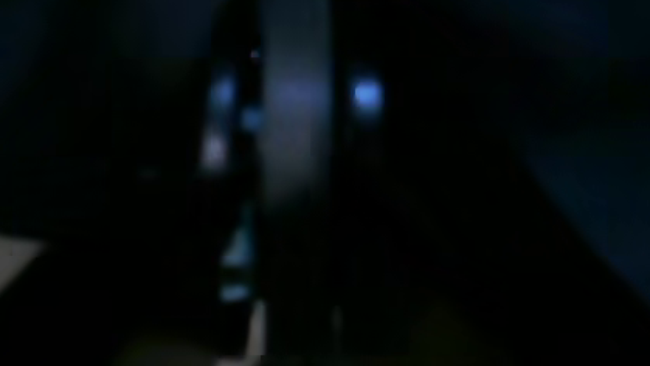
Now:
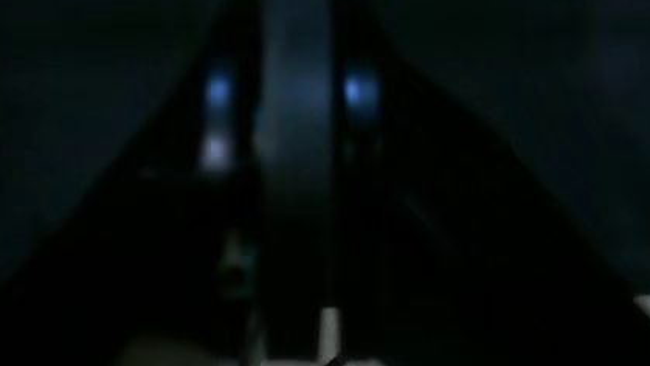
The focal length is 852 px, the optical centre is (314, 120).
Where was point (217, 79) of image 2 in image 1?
on the gripper
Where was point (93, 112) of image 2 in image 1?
out of view
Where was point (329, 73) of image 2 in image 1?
on the gripper
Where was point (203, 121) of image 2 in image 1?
on the gripper
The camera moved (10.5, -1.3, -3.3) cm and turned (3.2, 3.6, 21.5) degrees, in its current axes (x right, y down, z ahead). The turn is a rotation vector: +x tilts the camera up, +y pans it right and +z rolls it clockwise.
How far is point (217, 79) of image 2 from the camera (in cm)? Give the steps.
Same point in image 1: it moves with the camera, so can't triangulate
Estimated depth ~ 8.6 cm
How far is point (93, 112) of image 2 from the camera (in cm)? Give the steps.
Same point in image 1: out of view, so can't triangulate
Estimated depth ~ 17.5 cm
